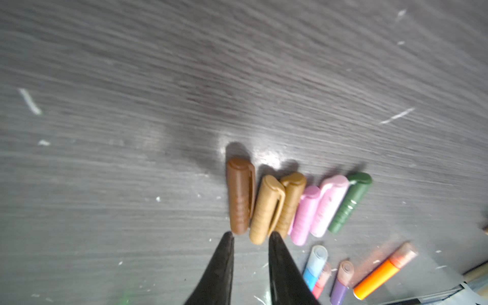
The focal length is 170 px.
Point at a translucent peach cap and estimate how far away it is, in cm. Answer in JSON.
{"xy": [402, 256], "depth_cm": 23.5}
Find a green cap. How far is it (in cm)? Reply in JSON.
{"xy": [360, 179], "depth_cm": 12.5}
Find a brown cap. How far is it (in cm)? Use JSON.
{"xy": [241, 172], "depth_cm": 9.5}
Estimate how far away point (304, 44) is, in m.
0.078
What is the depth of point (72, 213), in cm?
9.9
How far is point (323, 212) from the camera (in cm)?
13.2
